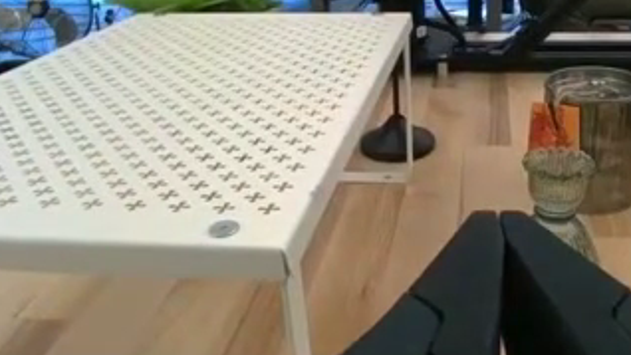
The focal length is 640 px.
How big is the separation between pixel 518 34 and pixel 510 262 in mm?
833

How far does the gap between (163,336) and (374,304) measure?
0.131 metres

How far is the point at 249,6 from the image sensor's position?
63.9cm

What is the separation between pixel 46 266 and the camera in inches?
9.28

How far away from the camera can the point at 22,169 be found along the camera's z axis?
0.959 ft

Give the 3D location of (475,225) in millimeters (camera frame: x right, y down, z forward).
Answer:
(25, 7, 98)

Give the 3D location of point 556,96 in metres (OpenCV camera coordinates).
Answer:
(0.183, -0.062, 0.466)

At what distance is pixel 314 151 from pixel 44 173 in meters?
0.108

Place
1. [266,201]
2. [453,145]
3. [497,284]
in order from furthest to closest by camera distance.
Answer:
1. [453,145]
2. [266,201]
3. [497,284]

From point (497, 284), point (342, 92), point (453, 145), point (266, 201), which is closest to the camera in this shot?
point (497, 284)

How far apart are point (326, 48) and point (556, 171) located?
18.1 cm

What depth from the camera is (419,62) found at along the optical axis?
0.885 metres

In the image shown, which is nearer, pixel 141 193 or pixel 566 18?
pixel 141 193

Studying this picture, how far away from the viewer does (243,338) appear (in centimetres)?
41.8

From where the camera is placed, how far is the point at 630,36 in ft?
2.710

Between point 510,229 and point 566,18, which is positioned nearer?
point 510,229

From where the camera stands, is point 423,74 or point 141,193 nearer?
point 141,193

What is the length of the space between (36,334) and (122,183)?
23.4 cm

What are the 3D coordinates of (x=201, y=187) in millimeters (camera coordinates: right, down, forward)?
(-42, 3, 262)

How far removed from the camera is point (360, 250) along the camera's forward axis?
49.2 centimetres

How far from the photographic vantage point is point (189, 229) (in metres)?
0.231

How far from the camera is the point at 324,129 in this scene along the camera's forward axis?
11.97 inches

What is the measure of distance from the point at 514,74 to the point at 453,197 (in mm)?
398
